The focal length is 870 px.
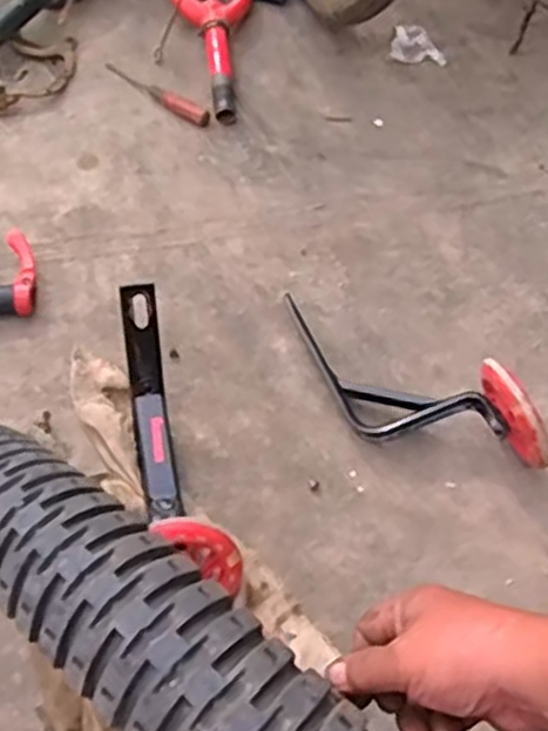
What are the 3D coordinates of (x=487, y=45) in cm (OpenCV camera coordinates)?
(26.8, -40.3, 108.2)

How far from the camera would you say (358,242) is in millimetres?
935

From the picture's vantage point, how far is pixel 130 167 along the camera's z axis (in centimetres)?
96.0

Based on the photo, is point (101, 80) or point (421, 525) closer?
point (421, 525)

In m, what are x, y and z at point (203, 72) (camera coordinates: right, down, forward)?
(-0.083, -0.347, 1.022)

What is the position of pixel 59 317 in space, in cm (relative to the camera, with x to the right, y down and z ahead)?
(-21.5, -4.8, 87.1)

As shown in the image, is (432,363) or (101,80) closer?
(432,363)

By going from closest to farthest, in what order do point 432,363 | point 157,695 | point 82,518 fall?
point 157,695 → point 82,518 → point 432,363

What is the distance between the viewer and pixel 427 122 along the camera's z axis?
1019mm

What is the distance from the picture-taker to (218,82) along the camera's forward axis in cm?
98.8

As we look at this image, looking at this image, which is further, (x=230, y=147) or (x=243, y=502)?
(x=230, y=147)

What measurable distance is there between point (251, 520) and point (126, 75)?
548mm

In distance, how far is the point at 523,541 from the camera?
803mm

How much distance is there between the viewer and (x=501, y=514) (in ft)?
2.662

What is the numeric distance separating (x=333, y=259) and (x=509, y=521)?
323 millimetres

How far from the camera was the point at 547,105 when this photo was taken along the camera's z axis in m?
1.026

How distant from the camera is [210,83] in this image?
3.335 ft

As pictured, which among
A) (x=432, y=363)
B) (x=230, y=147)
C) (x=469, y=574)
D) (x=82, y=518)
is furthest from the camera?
(x=230, y=147)

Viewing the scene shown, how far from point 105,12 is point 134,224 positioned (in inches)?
12.32

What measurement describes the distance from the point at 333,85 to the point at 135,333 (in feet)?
1.505

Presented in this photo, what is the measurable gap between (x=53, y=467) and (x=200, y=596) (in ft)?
0.289

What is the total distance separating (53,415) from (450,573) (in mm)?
396

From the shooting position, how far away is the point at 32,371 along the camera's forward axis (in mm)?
845
